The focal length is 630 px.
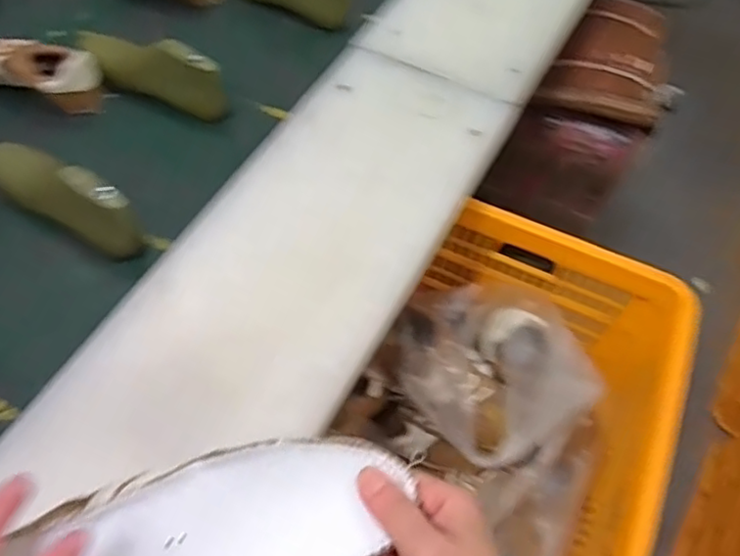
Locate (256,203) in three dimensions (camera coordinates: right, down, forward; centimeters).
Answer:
(-13.0, -8.4, 71.3)

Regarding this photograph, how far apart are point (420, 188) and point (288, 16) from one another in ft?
1.63

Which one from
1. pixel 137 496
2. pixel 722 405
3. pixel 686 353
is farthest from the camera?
pixel 722 405

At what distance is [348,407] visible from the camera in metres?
0.83

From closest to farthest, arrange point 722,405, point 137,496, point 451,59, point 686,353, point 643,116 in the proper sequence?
point 137,496 < point 686,353 < point 451,59 < point 643,116 < point 722,405

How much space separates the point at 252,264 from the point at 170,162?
0.939 feet

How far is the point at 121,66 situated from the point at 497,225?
0.56m

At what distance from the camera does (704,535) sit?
1.29 metres

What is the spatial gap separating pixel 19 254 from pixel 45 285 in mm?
56

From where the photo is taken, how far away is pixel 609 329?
0.96 metres

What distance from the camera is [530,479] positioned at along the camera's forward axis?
2.232 feet

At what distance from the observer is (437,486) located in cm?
34.2

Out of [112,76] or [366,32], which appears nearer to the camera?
[112,76]

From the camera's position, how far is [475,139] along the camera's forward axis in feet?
2.77

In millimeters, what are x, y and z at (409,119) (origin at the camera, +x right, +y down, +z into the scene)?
(46, -199, 830)

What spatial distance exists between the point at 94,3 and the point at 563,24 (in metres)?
0.72

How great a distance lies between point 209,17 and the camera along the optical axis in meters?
1.04

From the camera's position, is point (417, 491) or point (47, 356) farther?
point (47, 356)

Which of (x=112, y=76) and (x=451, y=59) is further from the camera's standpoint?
(x=451, y=59)

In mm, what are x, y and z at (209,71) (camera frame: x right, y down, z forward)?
(-219, -278, 855)

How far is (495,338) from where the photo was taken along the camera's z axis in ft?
2.62

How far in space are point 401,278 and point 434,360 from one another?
0.18 metres

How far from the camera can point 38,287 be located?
2.239ft
